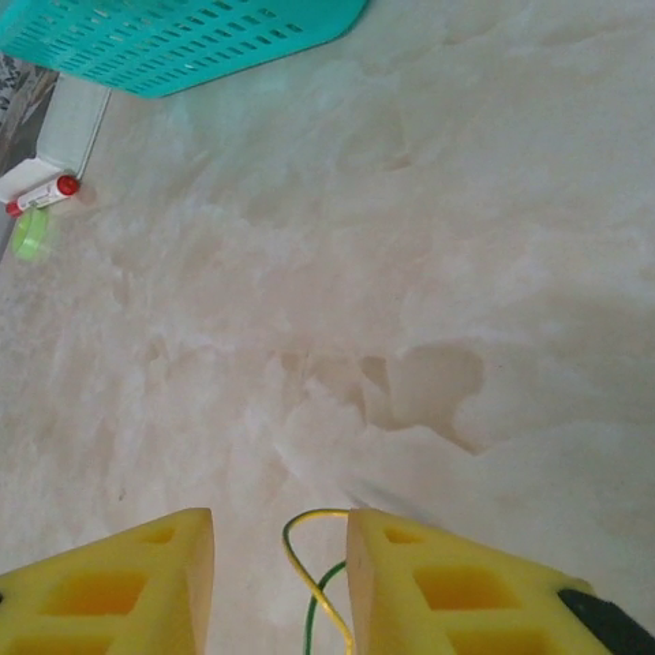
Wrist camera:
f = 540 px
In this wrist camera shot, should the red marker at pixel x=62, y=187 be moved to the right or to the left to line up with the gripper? Right.
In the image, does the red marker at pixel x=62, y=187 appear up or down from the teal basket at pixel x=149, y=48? Down.
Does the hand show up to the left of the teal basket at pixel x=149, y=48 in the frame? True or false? False.
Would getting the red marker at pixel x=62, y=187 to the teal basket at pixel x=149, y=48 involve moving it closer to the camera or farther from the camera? Closer.
